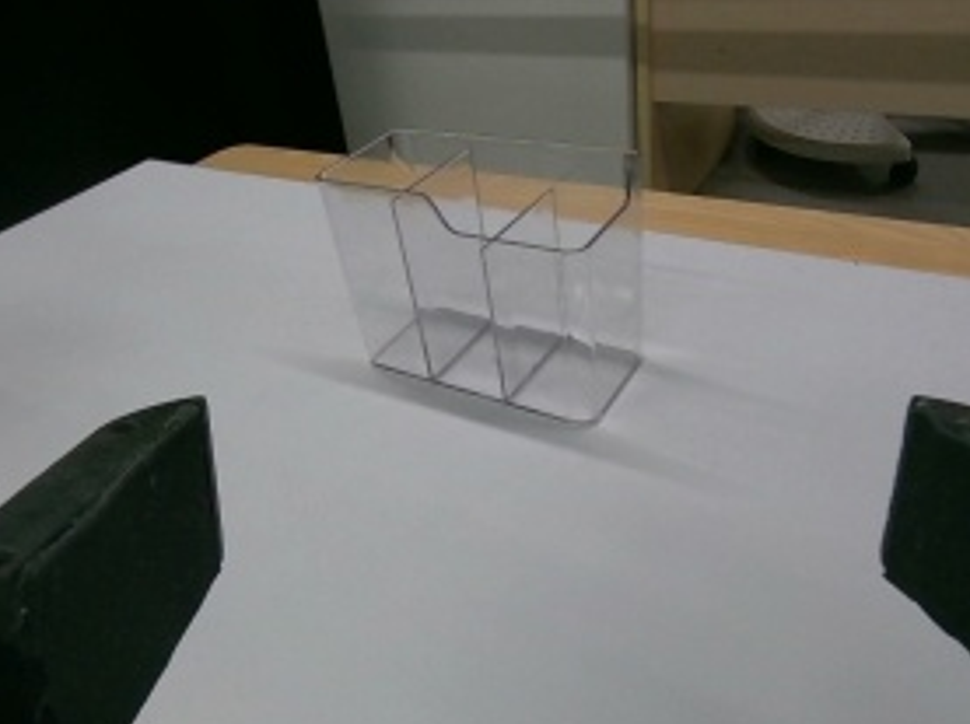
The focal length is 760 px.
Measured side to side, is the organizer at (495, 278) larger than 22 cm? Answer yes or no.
No.

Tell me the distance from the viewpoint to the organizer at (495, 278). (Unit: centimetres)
30.2 cm.

